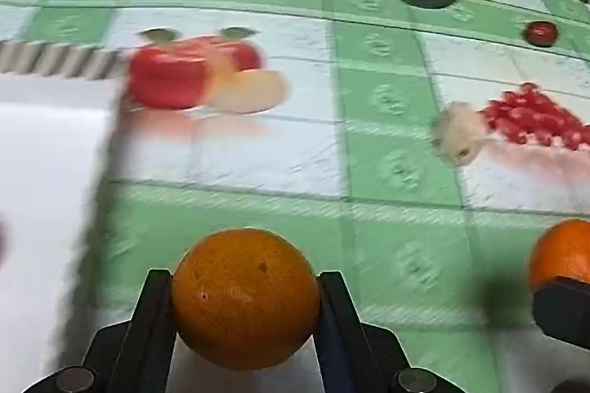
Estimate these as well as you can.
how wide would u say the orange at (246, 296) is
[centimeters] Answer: 3.2
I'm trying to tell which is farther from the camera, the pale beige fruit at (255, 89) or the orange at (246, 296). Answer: pale beige fruit
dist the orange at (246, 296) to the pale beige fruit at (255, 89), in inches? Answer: 6.9
